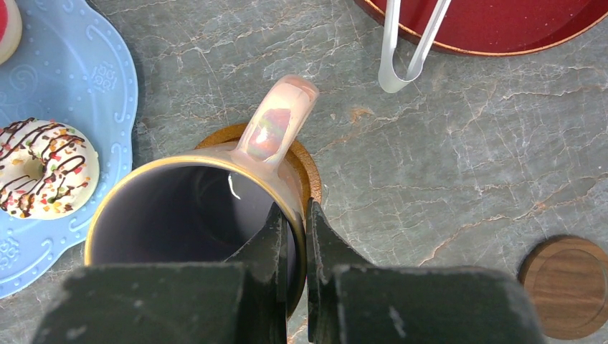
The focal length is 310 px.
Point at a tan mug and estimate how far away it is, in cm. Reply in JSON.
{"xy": [182, 211], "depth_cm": 17.1}
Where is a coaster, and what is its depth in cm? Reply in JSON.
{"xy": [562, 272], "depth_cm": 26.6}
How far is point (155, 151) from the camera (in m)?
0.241
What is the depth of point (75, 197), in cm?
20.7
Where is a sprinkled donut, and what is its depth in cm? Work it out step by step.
Pixel: (49, 164)
Opposite edges: (49, 121), (49, 218)
Apparent size = 218 - 121 = 97 px
Actual size: about 6.5 cm
Distance = focal length * actual size / apparent size = 310 * 6.5 / 97 = 20.8 cm
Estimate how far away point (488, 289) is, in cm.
3.3
